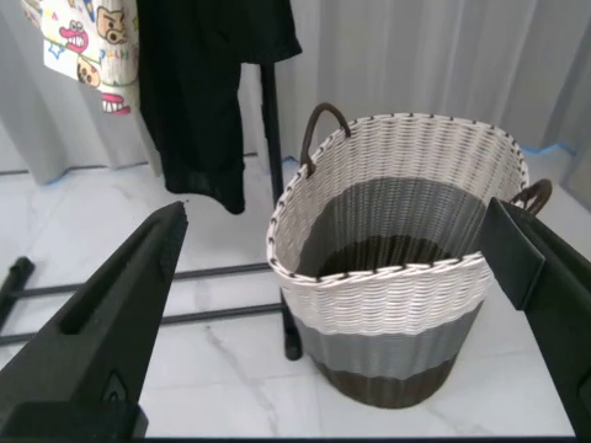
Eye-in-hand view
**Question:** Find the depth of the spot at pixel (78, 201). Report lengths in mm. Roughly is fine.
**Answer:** 1345

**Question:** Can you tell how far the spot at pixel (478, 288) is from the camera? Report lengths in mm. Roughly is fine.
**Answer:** 530

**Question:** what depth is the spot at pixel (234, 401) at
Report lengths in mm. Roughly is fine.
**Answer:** 810

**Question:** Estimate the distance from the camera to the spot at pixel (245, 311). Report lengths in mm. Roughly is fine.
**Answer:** 971

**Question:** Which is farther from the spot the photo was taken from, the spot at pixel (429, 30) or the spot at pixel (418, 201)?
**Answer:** spot at pixel (429, 30)

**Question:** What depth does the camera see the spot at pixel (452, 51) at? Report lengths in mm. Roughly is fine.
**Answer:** 1246

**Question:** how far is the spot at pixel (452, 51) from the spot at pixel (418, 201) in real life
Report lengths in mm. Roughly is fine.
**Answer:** 654

